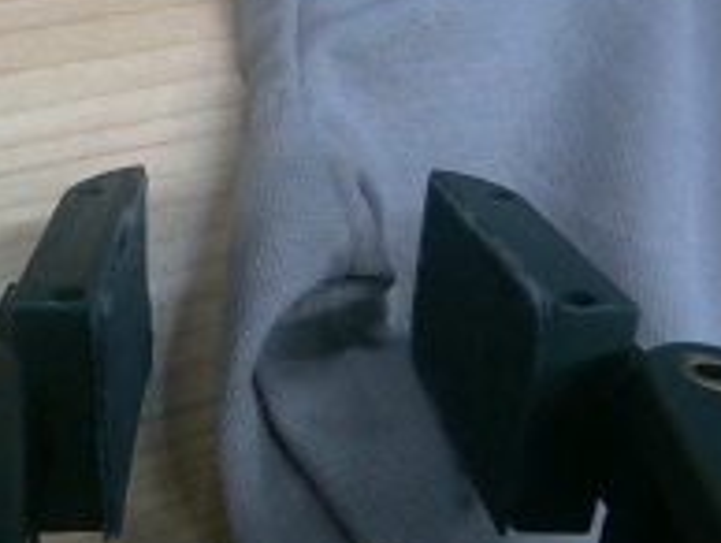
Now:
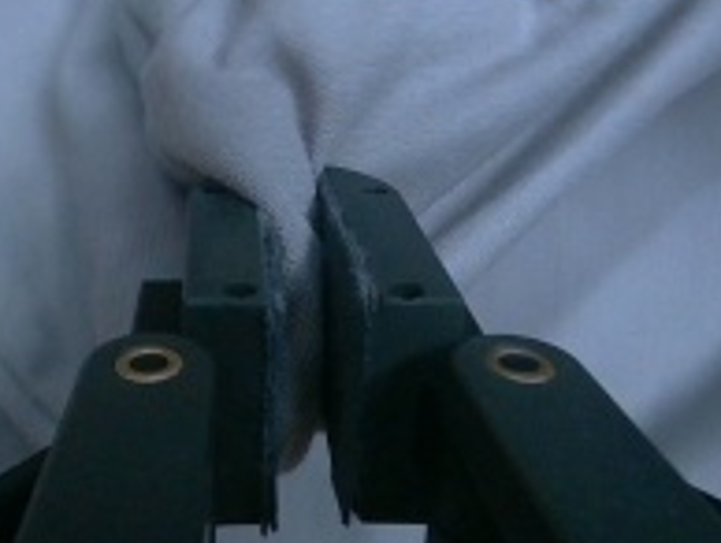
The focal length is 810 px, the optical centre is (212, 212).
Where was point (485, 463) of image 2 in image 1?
on the gripper
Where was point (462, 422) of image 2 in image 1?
on the gripper
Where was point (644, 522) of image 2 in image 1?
on the gripper
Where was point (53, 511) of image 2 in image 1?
on the gripper
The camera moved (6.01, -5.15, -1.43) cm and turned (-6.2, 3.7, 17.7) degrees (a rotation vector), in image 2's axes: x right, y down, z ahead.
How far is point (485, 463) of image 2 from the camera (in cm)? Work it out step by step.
Match in image 1: it moves with the camera, so can't triangulate
Depth by eye: about 6.3 cm
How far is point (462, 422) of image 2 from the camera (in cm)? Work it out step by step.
Match in image 1: it moves with the camera, so can't triangulate
Depth by eye: about 6.7 cm
